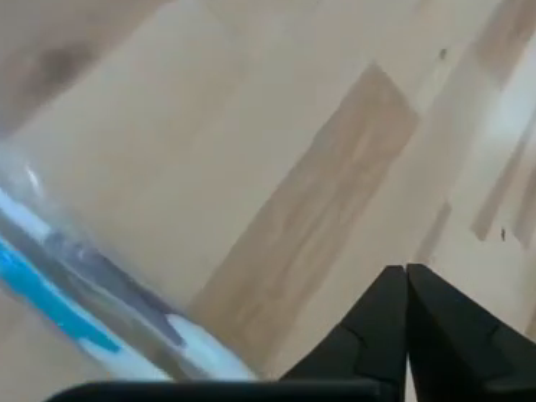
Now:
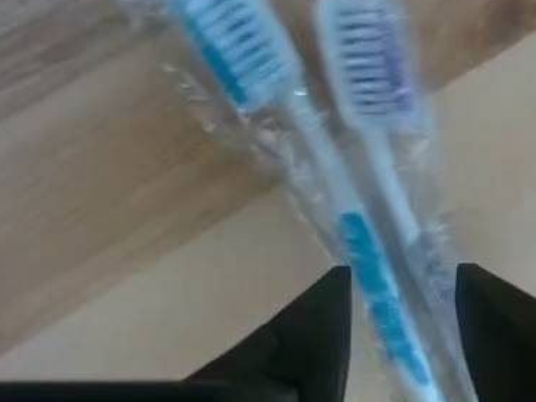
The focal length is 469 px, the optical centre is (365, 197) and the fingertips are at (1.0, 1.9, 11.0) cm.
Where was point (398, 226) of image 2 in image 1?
[24, 228]
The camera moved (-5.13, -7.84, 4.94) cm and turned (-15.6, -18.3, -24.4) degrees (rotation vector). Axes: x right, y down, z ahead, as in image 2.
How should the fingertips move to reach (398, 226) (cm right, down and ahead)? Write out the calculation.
In image 1: (24, 228)
Lens distortion: small
Corrected for the turn = (24, 228) rotated by (15.6, 18.3, 24.4) degrees = (241, 6)
Parallax in y = 6 - 226 = -220 px
Pixels from centre = 6 - 197 = -191 px
Depth = (focal length × move down - pixels from centre × move ahead) / parallax = (469 × (-7.84) - (-191) × 4.94) / (-220) = (-3676.96 - (-943.54)) / (-220) = -2733.42 / (-220) = 12.4 cm
Right of the camera = (x - centre x) × depth / focal length = (398 - 365) × 12.4 / 469 = 0.9 cm
Down from the camera = (y - centre y) × depth / focal length = (226 - 197) × 12.4 / 469 = 0.8 cm
From the fingertips = (right, down, depth) - fingertips = (0.9, 0.8, 12.4) - (1.0, 1.9, 11.0) = (-0.1, -1.1, 1.4) cm
Would closing now pinch that exact spot? no
